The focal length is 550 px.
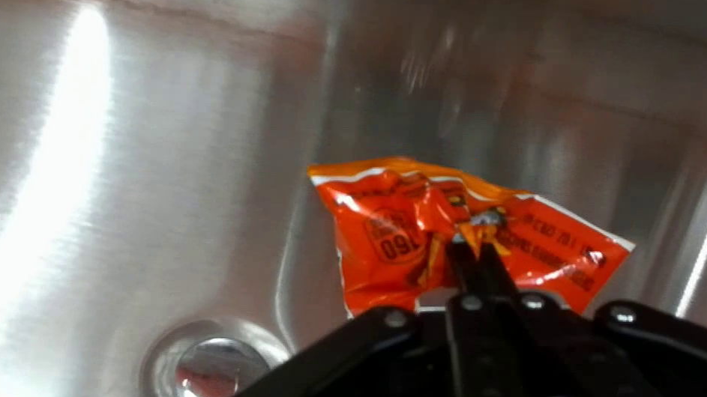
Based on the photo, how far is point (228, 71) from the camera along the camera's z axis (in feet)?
0.701

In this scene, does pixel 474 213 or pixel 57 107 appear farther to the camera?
pixel 57 107

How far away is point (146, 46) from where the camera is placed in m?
0.212

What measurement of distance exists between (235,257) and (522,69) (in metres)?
0.135

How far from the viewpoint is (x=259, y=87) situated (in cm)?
21.5

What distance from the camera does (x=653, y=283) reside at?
8.37 inches

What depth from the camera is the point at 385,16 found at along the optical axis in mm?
207

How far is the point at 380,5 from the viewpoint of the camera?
206mm

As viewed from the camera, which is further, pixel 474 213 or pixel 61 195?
pixel 61 195

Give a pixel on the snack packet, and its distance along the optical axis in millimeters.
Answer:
(374,249), 169 millimeters

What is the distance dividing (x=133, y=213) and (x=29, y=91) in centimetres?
5.9

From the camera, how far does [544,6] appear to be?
20.1cm

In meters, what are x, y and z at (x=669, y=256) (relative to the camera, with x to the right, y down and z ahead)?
(0.123, 0.023, 0.209)

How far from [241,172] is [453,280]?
10.6cm

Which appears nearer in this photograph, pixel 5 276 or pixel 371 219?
pixel 371 219

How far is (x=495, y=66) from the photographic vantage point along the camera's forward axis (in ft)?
0.684

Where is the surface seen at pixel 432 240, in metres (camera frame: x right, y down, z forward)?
(0.024, 0.013, 0.167)

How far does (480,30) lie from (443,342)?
131mm
